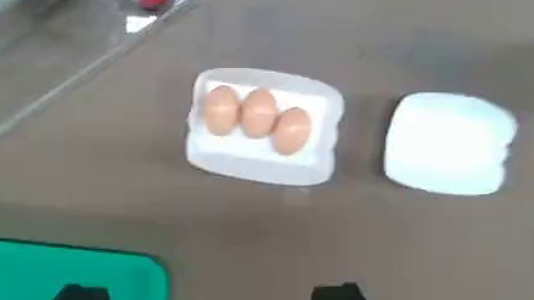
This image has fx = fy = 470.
Can you estimate how wide the white snack box at (450, 145) actually is?
1: 8.3 centimeters
2: 4.6 centimeters
3: 15.1 centimeters
4: 27.3 centimeters
3
Guess how far the egg box at (265, 126) is from the lens.
1: 31.3 centimeters
2: 54.3 centimeters
2
